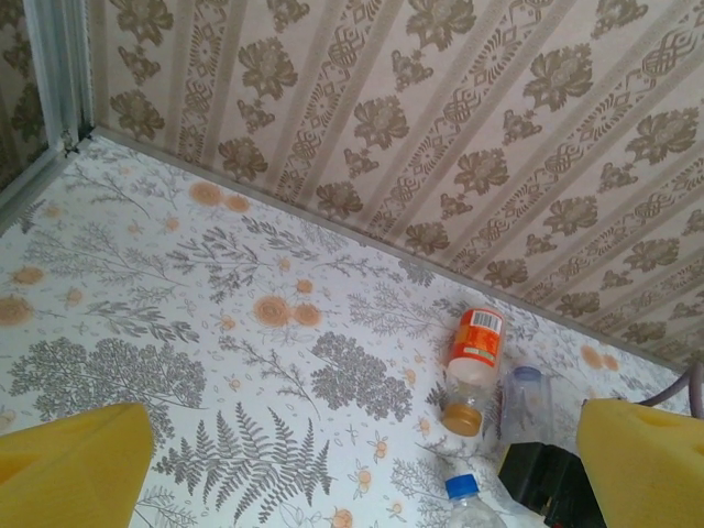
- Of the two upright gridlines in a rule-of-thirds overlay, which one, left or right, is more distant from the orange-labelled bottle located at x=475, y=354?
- Left.
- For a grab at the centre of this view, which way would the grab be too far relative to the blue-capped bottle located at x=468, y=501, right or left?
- Left.
